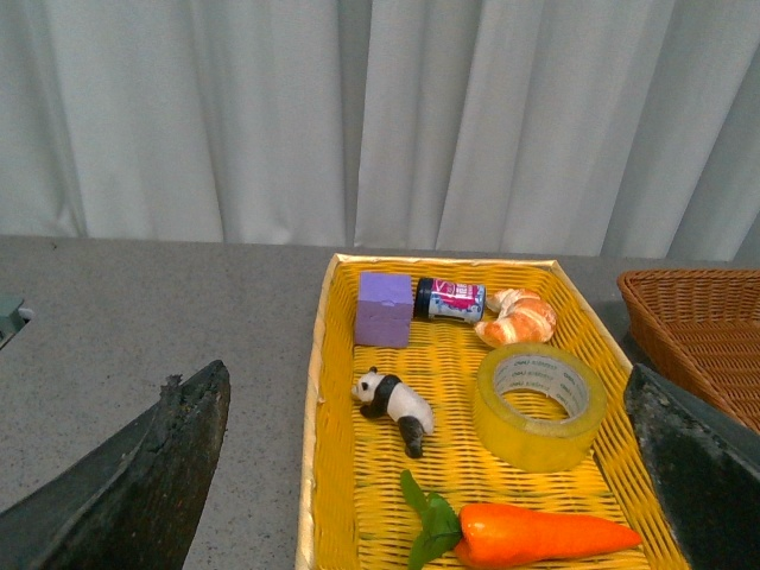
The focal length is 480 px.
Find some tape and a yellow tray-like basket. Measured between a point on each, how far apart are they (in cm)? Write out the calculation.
Tape: pixel (539, 445), depth ≈ 38.0 cm
Yellow tray-like basket: pixel (358, 523), depth ≈ 34.7 cm
Gap across the image ≈ 15.2 cm
Depth gap = 38.0 − 34.7 = 3.3 cm
Total distance = √(gap across the image² + depth gap²) = √(15.2² + 3.3²) = 15.6 cm
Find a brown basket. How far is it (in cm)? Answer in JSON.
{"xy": [695, 317], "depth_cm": 59.4}
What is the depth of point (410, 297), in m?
0.501
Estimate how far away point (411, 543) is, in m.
0.340
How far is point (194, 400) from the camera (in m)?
0.083
